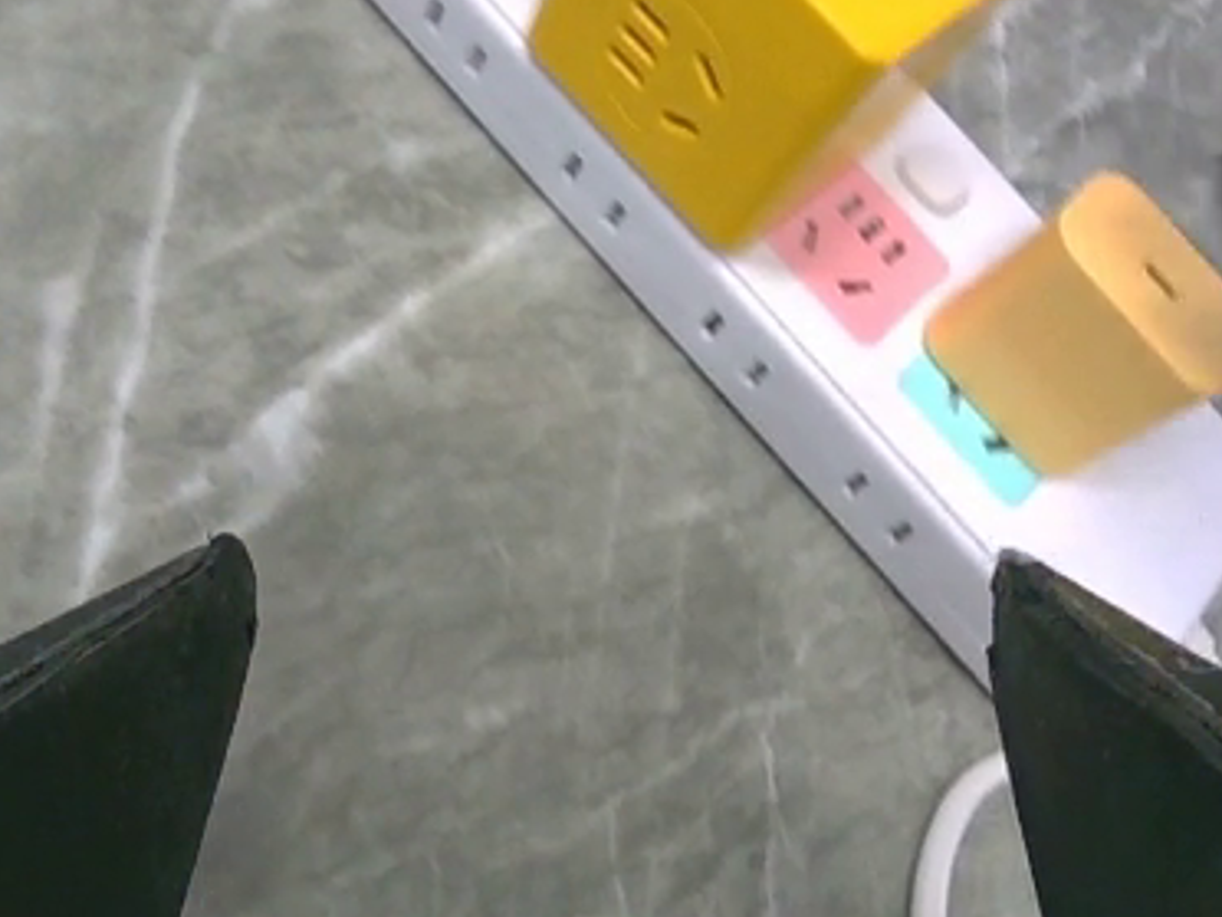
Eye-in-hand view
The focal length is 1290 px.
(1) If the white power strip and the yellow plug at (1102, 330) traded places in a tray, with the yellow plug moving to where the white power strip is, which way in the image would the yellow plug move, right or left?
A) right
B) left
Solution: B
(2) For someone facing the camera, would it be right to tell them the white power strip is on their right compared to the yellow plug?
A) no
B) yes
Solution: B
